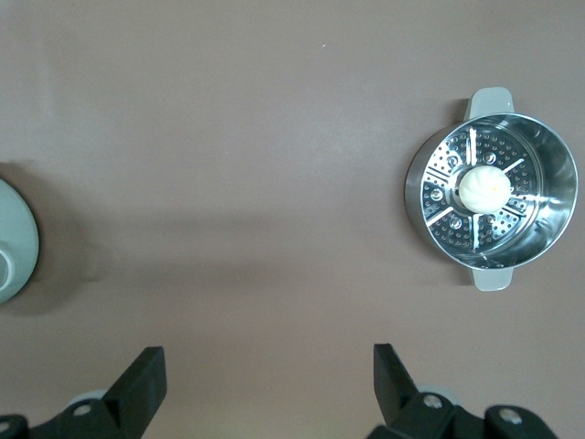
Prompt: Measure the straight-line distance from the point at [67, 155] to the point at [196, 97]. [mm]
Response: Roughly 242 millimetres.

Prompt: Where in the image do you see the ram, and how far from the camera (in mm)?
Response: Can't see any ram.

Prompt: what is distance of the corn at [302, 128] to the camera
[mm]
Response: Not in this picture.

